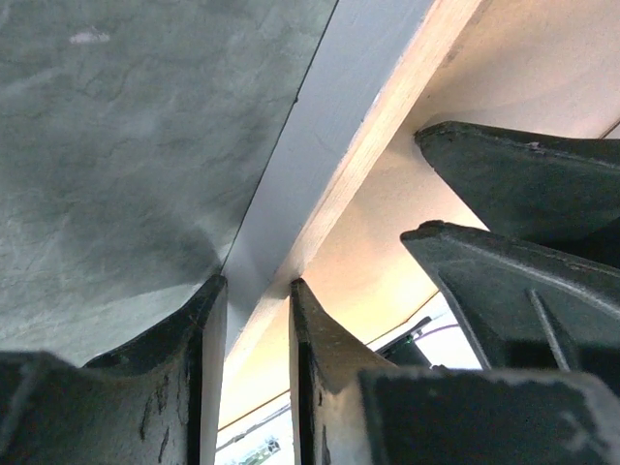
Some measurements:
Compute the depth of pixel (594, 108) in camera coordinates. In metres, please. Approximately 0.234m
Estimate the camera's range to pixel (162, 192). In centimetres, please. Approximately 9.9cm
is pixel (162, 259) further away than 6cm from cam Yes
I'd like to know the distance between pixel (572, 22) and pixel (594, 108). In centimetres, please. Approximately 11.1cm
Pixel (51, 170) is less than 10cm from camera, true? Yes
